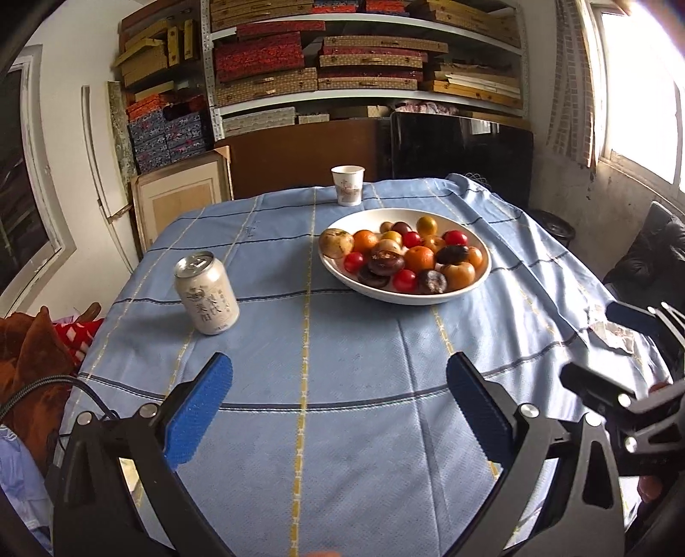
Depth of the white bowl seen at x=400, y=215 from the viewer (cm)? 47.9 centimetres or so.
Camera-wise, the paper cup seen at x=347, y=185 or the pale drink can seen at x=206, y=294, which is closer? That would be the pale drink can.
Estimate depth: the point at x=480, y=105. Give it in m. 1.147 metres.
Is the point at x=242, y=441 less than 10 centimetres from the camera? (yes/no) no
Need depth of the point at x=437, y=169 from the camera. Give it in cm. The camera is 125.9 centimetres from the point at x=437, y=169.
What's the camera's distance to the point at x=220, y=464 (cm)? Around 17.5 centimetres.
